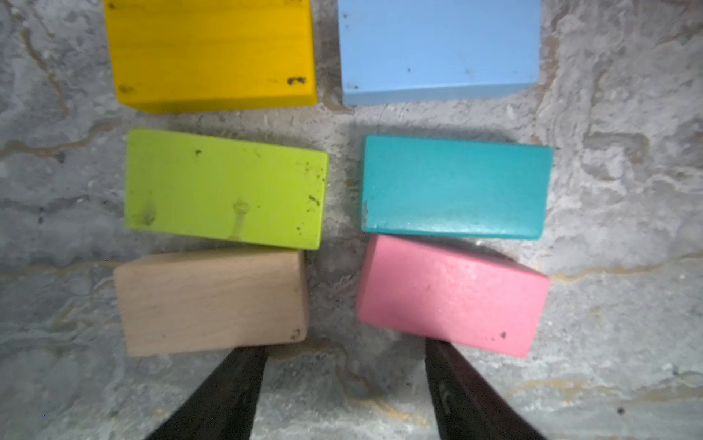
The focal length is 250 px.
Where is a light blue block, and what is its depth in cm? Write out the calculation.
Location: (421, 49)
Endpoints: (341, 52), (539, 52)
Size in pixels = 539 − 341 = 198 px
Physical size ≈ 6.0 cm
Depth = focal length × physical size ÷ size in pixels = 250 × 6.0 ÷ 198 = 7.6 cm
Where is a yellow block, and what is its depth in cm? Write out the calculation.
Location: (201, 55)
Endpoints: (111, 56), (313, 56)
Size in pixels = 313 − 111 = 202 px
Physical size ≈ 5.9 cm
Depth = focal length × physical size ÷ size in pixels = 250 × 5.9 ÷ 202 = 7.3 cm
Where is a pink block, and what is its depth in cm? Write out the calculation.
Location: (435, 292)
Endpoints: (442, 339), (461, 253)
Size in pixels = √((461 − 442)² + (339 − 253)²) = 88 px
Physical size ≈ 2.9 cm
Depth = focal length × physical size ÷ size in pixels = 250 × 2.9 ÷ 88 = 8.2 cm
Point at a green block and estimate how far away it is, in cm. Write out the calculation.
Location: (208, 187)
Endpoints: (126, 177), (324, 200)
Size in pixels = √((324 − 126)² + (200 − 177)²) = 199 px
Physical size ≈ 6.1 cm
Depth = focal length × physical size ÷ size in pixels = 250 × 6.1 ÷ 199 = 7.7 cm
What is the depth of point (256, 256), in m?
0.08
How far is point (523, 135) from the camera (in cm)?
9.1
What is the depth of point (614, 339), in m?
0.10
